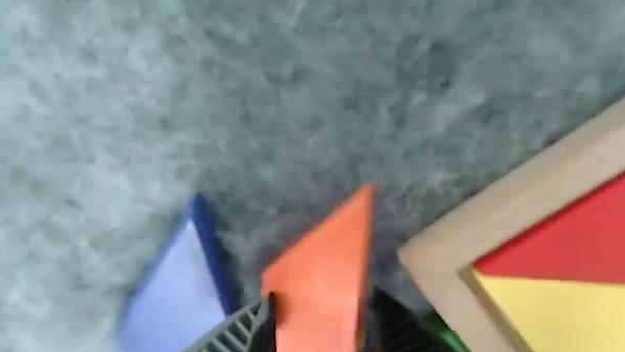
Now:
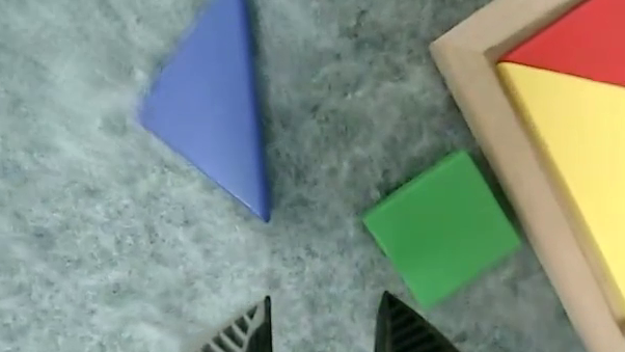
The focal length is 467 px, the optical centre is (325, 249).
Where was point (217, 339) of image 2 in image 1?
on the gripper
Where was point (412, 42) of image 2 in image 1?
[380, 243]
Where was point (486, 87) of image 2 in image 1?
[462, 297]
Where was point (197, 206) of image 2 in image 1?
out of view
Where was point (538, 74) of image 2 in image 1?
[518, 284]
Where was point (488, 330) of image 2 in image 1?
out of view
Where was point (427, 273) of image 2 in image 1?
out of view
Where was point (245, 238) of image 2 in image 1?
out of view
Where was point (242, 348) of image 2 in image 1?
on the gripper
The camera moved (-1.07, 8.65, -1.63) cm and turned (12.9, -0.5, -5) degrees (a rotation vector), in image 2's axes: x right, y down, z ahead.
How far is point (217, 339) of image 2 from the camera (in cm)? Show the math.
Match in image 1: it moves with the camera, so can't triangulate
Estimated depth ≈ 10.7 cm
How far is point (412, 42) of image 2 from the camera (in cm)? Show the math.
Match in image 1: (380, 243)
Lens distortion: small
Corrected for the turn = (380, 243) rotated by (-12.9, 0.5, 5) degrees = (381, 355)
Shift in y = 355 - 42 = 313 px
Pixels from centre = 355 - 249 = 106 px
Depth = (focal length × move down - pixels from centre × move ahead) / shift = (467 × 8.65 - 106 × (-1.63)) / 313 = (4039.55 - (-172.78)) / 313 = 4212.33 / 313 = 13.5 cm
